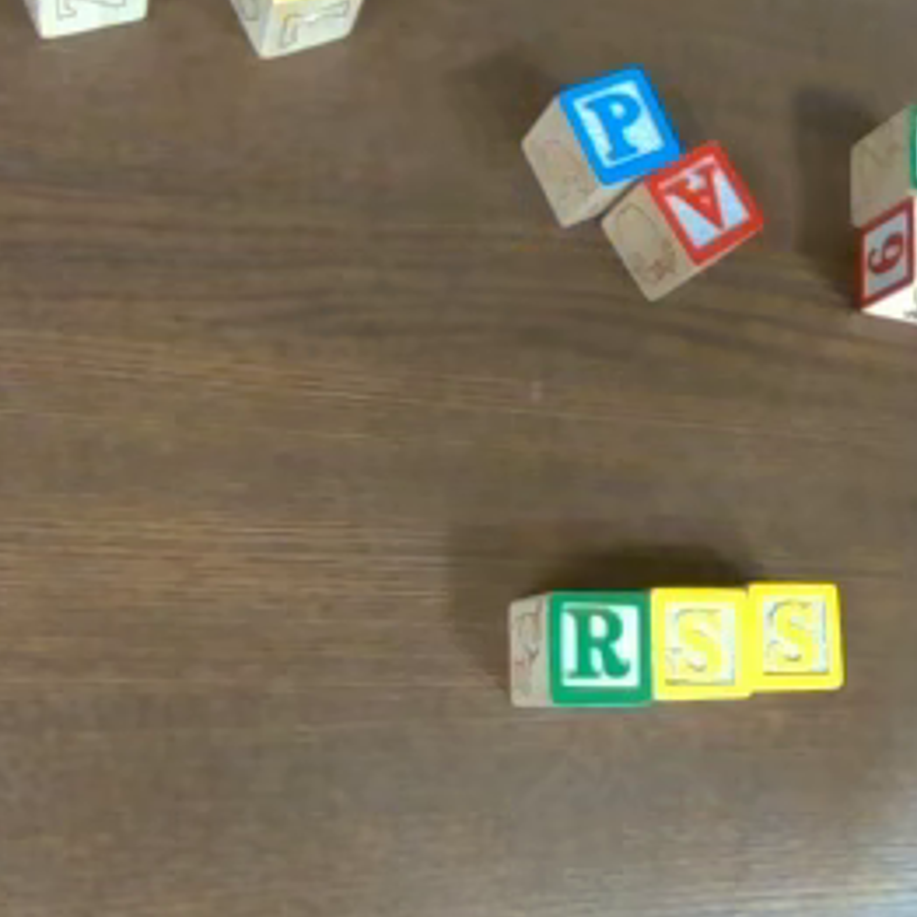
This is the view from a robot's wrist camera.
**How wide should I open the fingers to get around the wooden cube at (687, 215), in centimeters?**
It's about 4.1 centimeters across.

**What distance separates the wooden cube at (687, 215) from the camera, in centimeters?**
It's 33.4 centimeters away.

